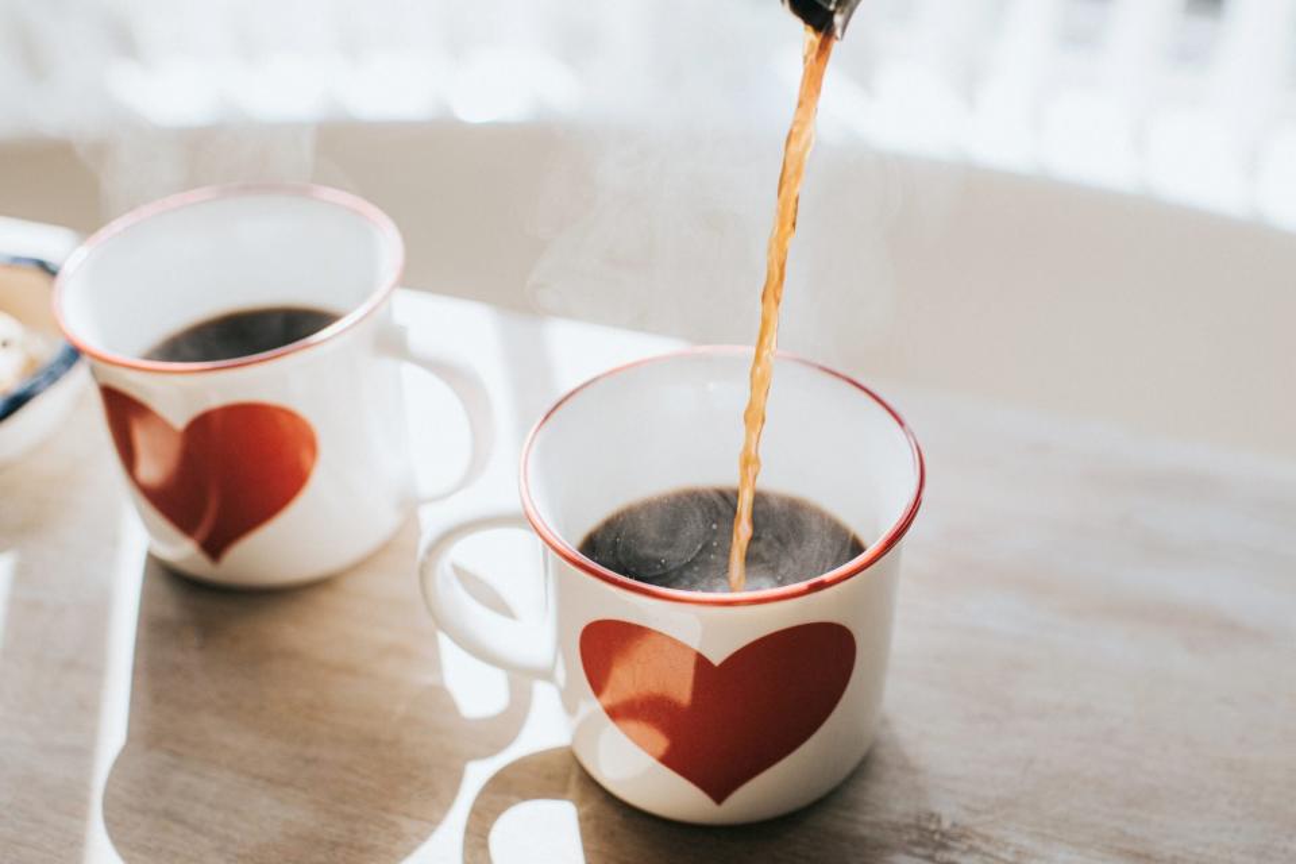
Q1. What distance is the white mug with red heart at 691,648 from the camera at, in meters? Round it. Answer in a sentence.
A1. Looking through the camera, the white mug with red heart at 691,648 is about 0.40 m away.

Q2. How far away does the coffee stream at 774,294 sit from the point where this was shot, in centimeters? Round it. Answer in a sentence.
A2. The coffee stream at 774,294 is at a depth of 43 cm.

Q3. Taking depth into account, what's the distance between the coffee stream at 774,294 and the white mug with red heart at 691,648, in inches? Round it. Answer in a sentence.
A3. distance from the coffee stream at 774,294 to the white mug with red heart at 691,648 is roughly 3 in

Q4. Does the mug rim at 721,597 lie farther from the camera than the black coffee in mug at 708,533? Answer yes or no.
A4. No

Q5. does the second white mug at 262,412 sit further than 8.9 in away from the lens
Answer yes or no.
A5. Yes

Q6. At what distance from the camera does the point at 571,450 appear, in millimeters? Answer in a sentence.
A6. The depth of the point at 571,450 is 449 mm.

